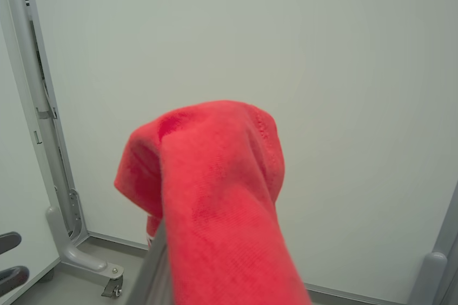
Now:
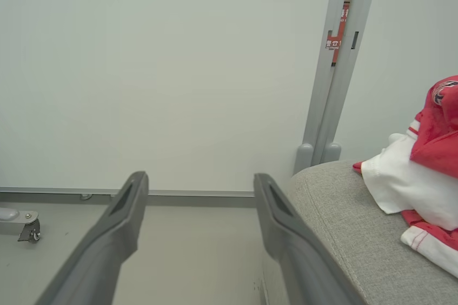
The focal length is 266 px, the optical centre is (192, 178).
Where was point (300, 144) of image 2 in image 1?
[430, 251]
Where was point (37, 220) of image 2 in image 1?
[121, 277]
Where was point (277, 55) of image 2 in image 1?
[411, 149]
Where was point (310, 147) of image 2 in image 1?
[443, 258]
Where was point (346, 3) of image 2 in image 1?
out of view
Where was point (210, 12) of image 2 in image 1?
[334, 100]
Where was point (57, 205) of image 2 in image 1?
[140, 259]
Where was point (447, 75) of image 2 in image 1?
out of view
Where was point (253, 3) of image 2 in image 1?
[387, 94]
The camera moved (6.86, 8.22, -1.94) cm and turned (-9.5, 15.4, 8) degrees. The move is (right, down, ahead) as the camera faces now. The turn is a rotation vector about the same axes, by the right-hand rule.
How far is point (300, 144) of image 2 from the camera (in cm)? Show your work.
Same point in image 1: (430, 251)
Lens distortion: too large to triangulate
Depth by eye ≈ 69.2 cm
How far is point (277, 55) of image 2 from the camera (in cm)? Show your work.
Same point in image 1: (411, 149)
Lens distortion: too large to triangulate
Depth by eye ≈ 58.4 cm
